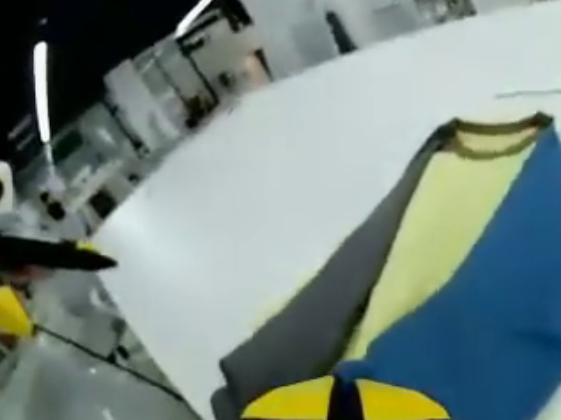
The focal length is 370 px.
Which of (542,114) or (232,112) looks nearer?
(542,114)

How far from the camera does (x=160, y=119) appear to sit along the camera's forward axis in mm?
6227

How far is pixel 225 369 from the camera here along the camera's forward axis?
1.124 feet

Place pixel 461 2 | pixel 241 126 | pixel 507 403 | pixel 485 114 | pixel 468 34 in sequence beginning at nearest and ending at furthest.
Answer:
1. pixel 507 403
2. pixel 485 114
3. pixel 468 34
4. pixel 241 126
5. pixel 461 2

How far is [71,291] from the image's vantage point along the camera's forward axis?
1.728m

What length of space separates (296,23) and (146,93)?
3951mm

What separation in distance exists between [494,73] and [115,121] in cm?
629.4

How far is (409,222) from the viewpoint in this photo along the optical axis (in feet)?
1.199

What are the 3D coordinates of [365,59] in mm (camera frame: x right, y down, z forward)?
(269, -505, 1162)

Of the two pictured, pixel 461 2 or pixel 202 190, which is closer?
pixel 202 190

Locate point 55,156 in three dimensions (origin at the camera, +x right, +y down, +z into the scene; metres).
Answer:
(-3.734, -0.860, 5.346)

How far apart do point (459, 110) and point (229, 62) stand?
6.299 m

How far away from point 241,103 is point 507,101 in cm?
159.1

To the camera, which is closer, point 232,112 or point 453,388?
point 453,388

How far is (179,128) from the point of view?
20.943 ft

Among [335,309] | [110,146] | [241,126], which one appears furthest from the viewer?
[110,146]

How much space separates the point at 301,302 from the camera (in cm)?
37.7

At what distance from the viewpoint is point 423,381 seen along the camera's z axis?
212 millimetres

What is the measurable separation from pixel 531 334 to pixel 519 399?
0.049 m

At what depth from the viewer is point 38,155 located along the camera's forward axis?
5.235m

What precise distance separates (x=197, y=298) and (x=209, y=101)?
6571mm

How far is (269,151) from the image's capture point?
0.908m

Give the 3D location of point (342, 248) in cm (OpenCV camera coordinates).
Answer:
(6.8, 4.3, 40.8)
